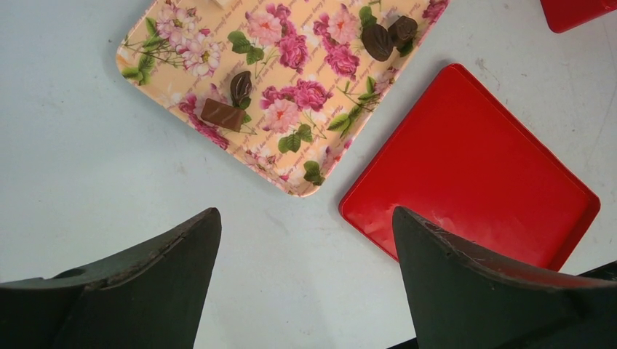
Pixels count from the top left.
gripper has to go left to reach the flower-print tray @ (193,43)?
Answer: Yes.
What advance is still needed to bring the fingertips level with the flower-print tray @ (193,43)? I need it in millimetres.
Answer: About 193 millimetres.
